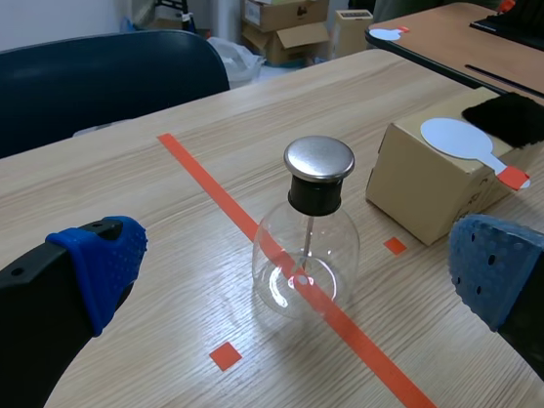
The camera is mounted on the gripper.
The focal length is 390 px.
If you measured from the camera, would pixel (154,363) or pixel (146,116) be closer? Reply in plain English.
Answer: Pixel (154,363) is nearer the lens.
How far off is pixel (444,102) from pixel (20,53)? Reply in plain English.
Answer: Estimated: 22.3 inches.
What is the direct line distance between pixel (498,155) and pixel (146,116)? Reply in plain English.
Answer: Best guess: 17.9 inches.
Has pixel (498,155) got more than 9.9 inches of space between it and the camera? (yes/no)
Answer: yes
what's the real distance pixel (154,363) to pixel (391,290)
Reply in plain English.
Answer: They're about 9.0 inches apart.
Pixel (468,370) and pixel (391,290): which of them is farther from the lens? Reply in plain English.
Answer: That's pixel (391,290).
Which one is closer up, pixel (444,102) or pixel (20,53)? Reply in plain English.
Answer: Pixel (444,102) sits closer.
